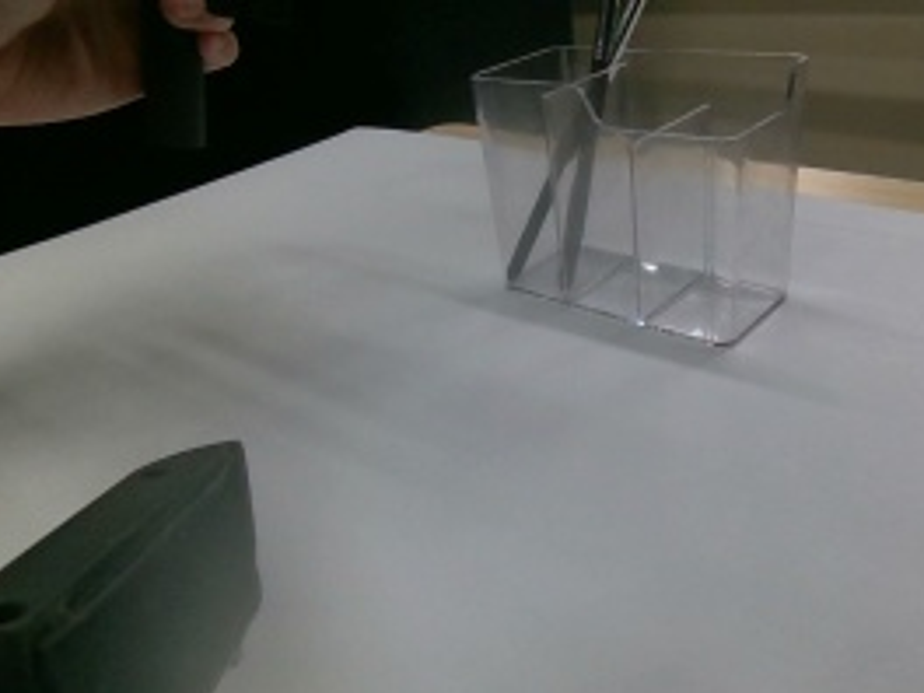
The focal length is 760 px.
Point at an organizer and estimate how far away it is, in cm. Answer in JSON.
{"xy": [642, 152], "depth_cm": 28.4}
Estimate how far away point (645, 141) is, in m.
0.28
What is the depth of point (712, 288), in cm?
29.8
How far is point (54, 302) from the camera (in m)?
0.43
